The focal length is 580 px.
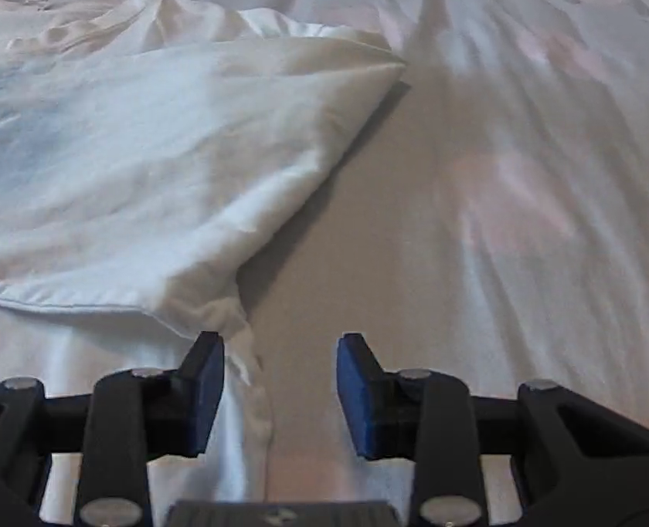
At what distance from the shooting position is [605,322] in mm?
187

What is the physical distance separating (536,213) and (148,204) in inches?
5.98

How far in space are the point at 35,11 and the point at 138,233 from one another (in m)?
0.249

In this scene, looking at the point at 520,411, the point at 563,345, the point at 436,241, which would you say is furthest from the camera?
the point at 436,241

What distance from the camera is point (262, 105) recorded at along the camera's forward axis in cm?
25.2

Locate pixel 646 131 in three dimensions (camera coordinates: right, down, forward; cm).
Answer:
(17.8, -6.8, 27.7)

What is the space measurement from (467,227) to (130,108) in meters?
0.161

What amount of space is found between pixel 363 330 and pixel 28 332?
10.9 cm

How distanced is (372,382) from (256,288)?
0.359 feet

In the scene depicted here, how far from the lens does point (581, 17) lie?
38.7cm

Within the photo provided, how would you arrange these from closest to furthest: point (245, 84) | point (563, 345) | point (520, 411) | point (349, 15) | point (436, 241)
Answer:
point (520, 411)
point (563, 345)
point (436, 241)
point (245, 84)
point (349, 15)

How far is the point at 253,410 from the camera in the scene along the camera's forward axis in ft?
0.544

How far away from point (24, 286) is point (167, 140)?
91 millimetres

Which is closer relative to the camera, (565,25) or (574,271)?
(574,271)

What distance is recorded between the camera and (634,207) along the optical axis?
0.230 m

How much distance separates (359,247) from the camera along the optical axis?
0.214 metres

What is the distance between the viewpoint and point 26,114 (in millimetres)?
248

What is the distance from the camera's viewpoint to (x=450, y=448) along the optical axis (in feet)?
0.234

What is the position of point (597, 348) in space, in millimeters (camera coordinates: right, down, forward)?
(93, 30, 180)

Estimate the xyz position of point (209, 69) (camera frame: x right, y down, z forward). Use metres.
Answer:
(-0.057, -0.096, 0.272)

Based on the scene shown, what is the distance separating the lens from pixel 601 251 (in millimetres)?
210

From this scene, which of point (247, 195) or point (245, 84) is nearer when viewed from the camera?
point (247, 195)

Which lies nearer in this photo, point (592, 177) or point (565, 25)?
point (592, 177)
